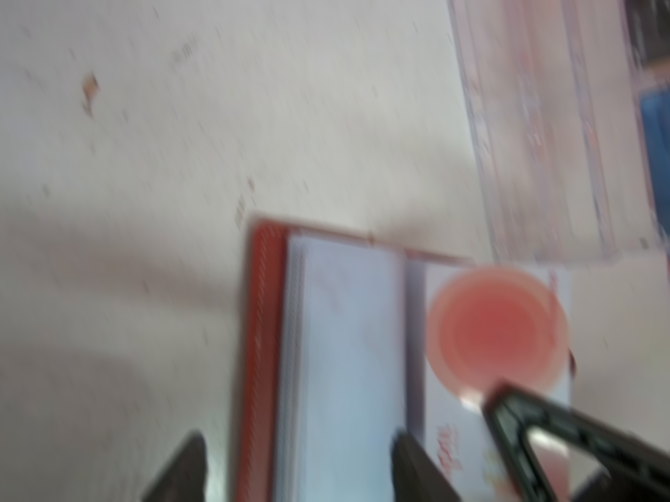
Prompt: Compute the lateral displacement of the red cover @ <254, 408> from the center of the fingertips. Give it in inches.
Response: 0.6 inches to the left

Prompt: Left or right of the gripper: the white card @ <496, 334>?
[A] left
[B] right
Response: B

